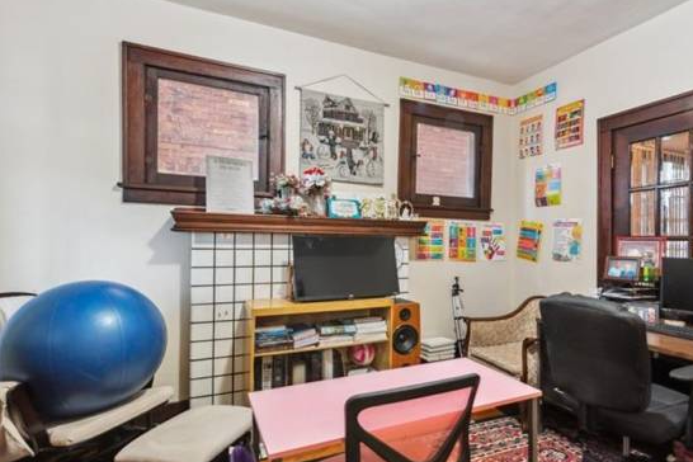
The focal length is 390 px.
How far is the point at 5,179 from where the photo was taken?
8.24ft

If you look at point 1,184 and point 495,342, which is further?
point 495,342

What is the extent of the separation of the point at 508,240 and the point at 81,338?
128 inches

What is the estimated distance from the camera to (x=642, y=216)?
250 cm

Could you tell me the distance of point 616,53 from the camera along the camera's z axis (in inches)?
104

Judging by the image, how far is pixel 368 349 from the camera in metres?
2.85

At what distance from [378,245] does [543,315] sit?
4.64ft

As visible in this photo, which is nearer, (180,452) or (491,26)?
(180,452)

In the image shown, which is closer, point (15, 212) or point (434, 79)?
point (15, 212)

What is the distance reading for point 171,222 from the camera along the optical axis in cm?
276

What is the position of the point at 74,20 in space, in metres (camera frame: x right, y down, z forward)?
(-1.61, -1.27, 2.60)

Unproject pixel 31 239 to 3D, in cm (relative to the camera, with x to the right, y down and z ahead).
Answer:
(-179, 5, 255)

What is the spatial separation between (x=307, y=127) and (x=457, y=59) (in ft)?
4.66

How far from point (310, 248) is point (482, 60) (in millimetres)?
2162

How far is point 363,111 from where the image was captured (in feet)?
10.4

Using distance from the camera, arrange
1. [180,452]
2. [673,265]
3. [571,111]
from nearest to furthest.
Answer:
[180,452] → [673,265] → [571,111]

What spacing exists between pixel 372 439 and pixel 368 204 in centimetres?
212

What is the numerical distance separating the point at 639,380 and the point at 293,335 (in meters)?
1.90

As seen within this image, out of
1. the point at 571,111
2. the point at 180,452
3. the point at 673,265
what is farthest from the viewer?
the point at 571,111

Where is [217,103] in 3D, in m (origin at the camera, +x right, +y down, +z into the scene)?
(-0.86, -0.89, 2.85)

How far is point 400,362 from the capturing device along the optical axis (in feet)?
8.97

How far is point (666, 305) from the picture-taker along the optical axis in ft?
6.89

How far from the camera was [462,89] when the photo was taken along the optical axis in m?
3.46
